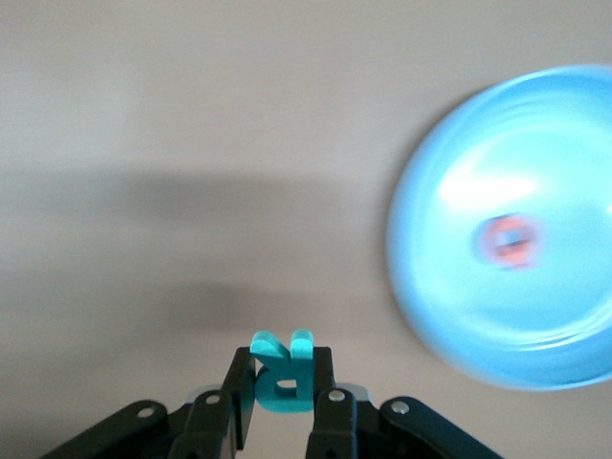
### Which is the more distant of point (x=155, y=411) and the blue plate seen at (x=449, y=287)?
blue plate seen at (x=449, y=287)

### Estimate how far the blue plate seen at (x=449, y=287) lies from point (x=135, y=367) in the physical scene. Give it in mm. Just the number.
224

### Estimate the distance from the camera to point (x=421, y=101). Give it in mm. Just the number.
238

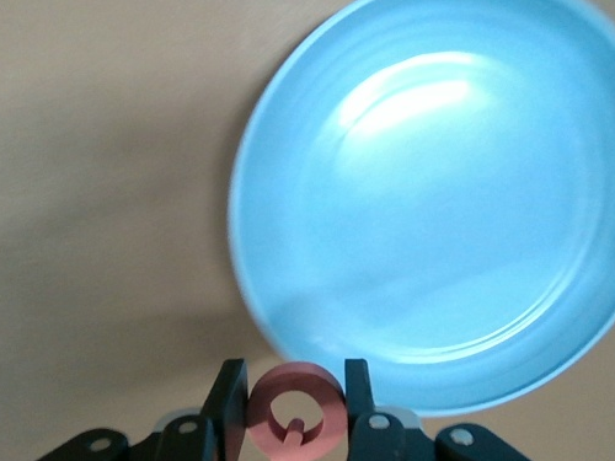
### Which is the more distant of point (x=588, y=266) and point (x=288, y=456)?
point (x=588, y=266)

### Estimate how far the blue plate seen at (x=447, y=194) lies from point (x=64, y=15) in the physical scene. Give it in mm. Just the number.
179

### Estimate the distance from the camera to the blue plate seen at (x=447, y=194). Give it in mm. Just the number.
219

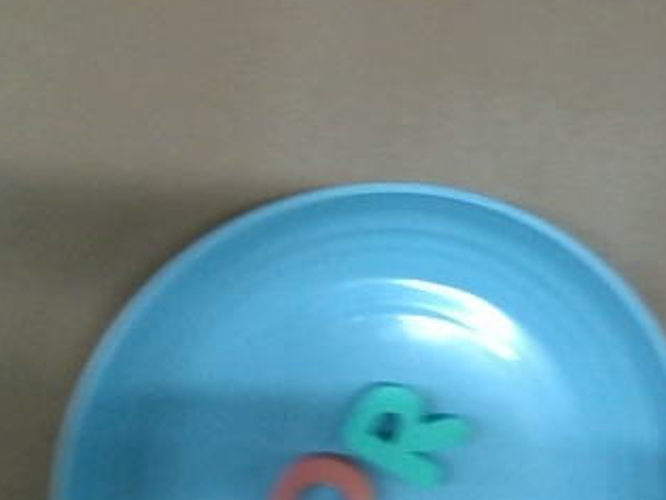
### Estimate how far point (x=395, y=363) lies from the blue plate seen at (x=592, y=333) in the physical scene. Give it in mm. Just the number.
64

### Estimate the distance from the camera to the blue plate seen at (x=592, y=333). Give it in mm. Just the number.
258

